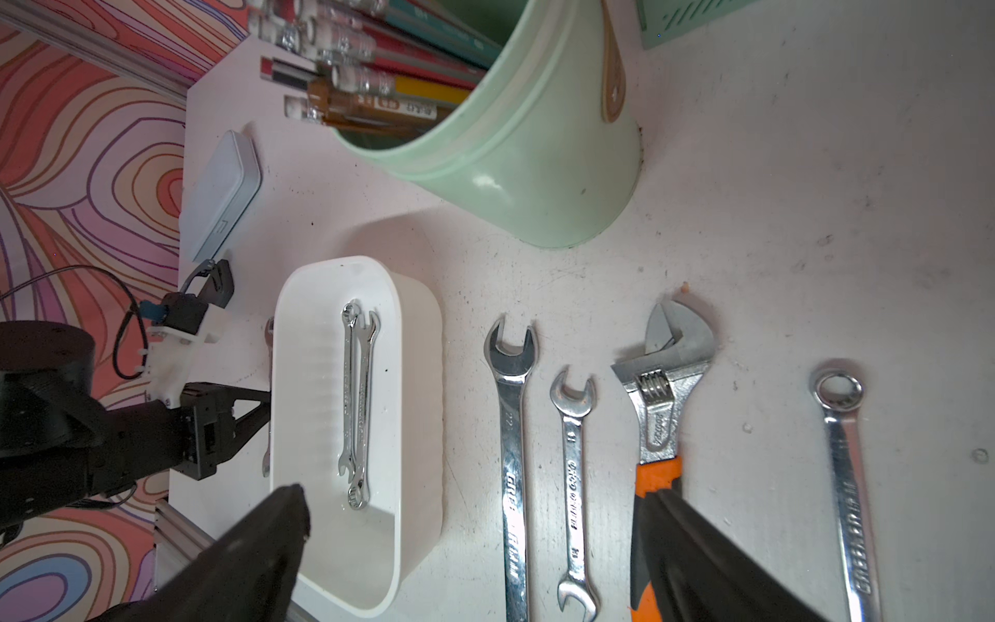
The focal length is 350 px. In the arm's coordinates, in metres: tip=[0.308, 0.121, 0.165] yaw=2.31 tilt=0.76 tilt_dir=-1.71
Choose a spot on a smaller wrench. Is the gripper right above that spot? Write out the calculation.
Smaller wrench: at (350, 312)
Where the gripper would land: (608, 417)
Offset right in the picture ~ -0.258 m
Offset up in the picture ~ 0.076 m
Picture right, in the arm's axes = (cos(yaw), sin(yaw)) = (cos(2.31), sin(2.31)) = (-0.674, 0.739)
Picture up, in the arm's axes = (-sin(yaw), cos(yaw)) = (-0.739, -0.674)
Move = offset right * picture right + offset up * picture up = -0.258 * (-0.674, 0.739) + 0.076 * (-0.739, -0.674) = (0.118, -0.242) m
Goal = tip + move = (0.308, 0.121) + (0.118, -0.242) = (0.426, -0.121) m
Length of the move = sqrt(0.118**2 + (-0.242)**2) = 0.269 m
Lined up (within 0.02 m)? 0.269 >= 0.02, so no
